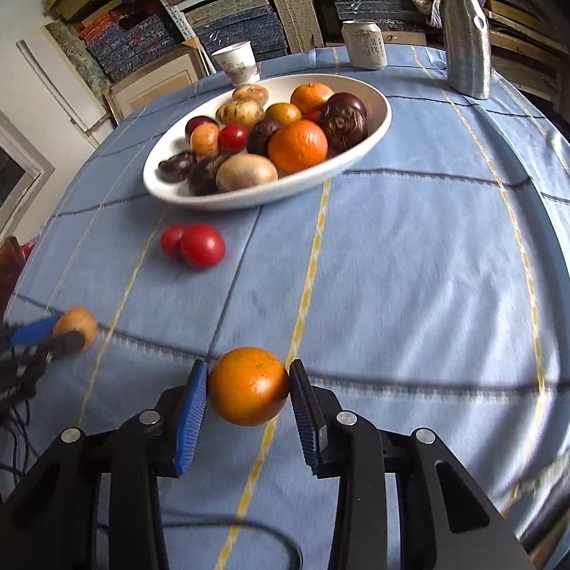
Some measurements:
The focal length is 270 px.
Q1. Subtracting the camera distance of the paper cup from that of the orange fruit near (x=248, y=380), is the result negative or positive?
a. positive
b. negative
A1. b

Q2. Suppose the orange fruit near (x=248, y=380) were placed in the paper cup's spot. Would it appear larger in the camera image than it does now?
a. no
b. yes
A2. a

